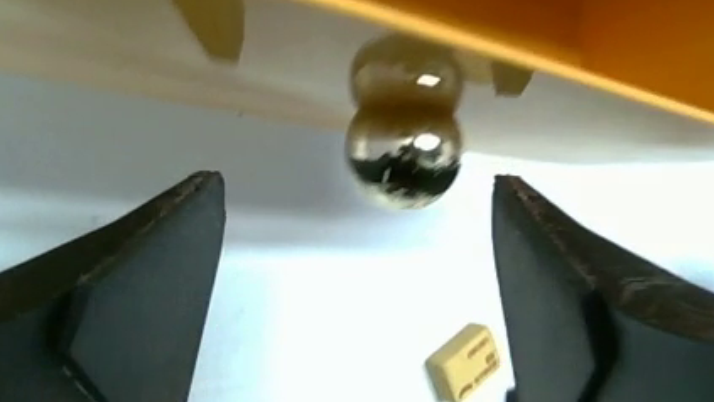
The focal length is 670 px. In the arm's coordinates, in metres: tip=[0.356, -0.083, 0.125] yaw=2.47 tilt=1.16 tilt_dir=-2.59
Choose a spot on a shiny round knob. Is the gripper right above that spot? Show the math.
Shiny round knob: at (404, 151)
Going straight down, the gripper lands at: (355, 189)
Gap right in the picture ≈ -0.009 m, ignoring height (the point only appears right of the landing spot because of the viewpoint)
Gap up in the picture ≈ 0.005 m
Picture right, in the arm's axes = (cos(yaw), sin(yaw)) = (cos(2.47), sin(2.47)) = (-0.783, 0.622)
Picture up, in the arm's axes = (-sin(yaw), cos(yaw)) = (-0.622, -0.783)
Move = gap right * picture right + gap up * picture up = -0.009 * (-0.783, 0.622) + 0.005 * (-0.622, -0.783) = (0.004, -0.010) m
Goal = tip + move = (0.356, -0.083) + (0.004, -0.010) = (0.360, -0.093) m
Length of the move = sqrt(0.004^2 + (-0.010)^2) = 0.011 m
Lined up (within 0.02 m)? 0.011 < 0.02, so yes
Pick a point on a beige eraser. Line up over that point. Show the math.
Beige eraser: at (468, 360)
Going straight down, the gripper lands at: (355, 189)
Gap right in the picture ≈ 0.136 m
Gap up in the picture ≈ -0.070 m
Picture right, in the arm's axes = (cos(yaw), sin(yaw)) = (cos(2.47), sin(2.47)) = (-0.783, 0.622)
Picture up, in the arm's axes = (-sin(yaw), cos(yaw)) = (-0.622, -0.783)
Move = gap right * picture right + gap up * picture up = 0.136 * (-0.783, 0.622) + (-0.070) * (-0.622, -0.783) = (-0.063, 0.139) m
Goal = tip + move = (0.356, -0.083) + (-0.063, 0.139) = (0.293, 0.056) m
Length of the move = sqrt((-0.063)^2 + 0.139^2) = 0.153 m
Lined up before moving (within 0.02 m)? 0.153 >= 0.02, so no
